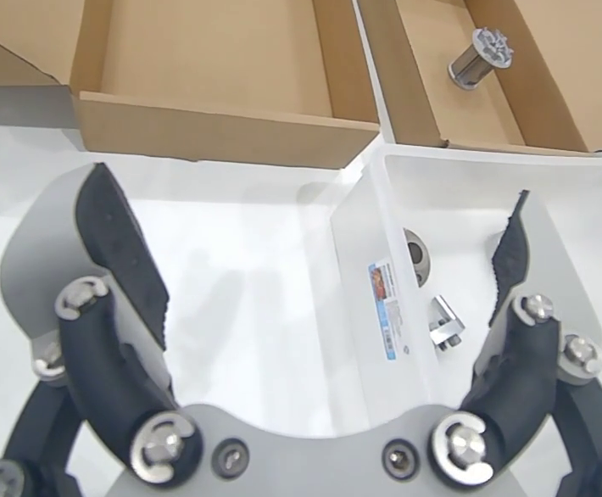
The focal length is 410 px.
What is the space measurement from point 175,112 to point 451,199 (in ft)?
0.873

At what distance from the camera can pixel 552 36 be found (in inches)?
18.08

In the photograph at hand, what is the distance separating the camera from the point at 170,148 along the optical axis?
29.4 cm

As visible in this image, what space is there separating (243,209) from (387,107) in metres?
0.194

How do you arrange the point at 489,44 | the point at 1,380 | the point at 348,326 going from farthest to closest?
the point at 489,44 → the point at 348,326 → the point at 1,380

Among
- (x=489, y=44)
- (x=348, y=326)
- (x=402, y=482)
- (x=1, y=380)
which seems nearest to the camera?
(x=402, y=482)

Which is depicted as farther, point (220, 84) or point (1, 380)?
point (220, 84)

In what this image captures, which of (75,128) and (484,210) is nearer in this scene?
(75,128)

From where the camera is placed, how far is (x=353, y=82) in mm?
346

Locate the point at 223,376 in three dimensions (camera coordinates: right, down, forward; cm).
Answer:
(-5.1, 8.4, 28.3)

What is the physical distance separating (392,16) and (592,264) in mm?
336

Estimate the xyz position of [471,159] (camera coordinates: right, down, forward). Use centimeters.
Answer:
(13.6, -7.0, 31.2)

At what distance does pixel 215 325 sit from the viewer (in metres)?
0.290

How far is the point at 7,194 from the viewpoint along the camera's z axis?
0.260 meters

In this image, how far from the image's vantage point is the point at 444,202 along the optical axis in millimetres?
387

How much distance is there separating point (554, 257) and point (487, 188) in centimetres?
30.7

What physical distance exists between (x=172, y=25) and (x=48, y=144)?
6.26 inches

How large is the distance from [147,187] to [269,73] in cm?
16.3

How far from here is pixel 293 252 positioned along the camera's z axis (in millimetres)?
326

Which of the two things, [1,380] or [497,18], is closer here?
[1,380]

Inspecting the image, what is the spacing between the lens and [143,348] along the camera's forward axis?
0.087m

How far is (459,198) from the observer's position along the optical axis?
0.385 m

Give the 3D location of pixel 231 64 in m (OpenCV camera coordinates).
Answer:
(-0.065, -0.170, 0.354)
